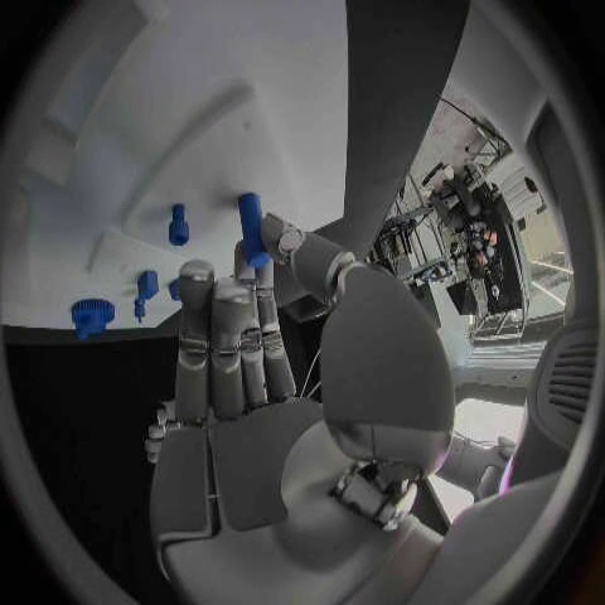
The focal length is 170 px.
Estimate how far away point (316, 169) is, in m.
0.12
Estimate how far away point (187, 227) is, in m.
0.09
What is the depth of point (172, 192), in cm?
7.9
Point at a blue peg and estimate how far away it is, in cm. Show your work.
Position in the image: (251, 226)
Edge pixels: (246, 193), (258, 267)
Size in the image = √((258 - 246)² + (267 - 193)²) = 75 px
Actual size ≈ 4.6 cm
Distance = focal length · actual size / size in the image = 170 · 4.6 / 75 = 10.4 cm
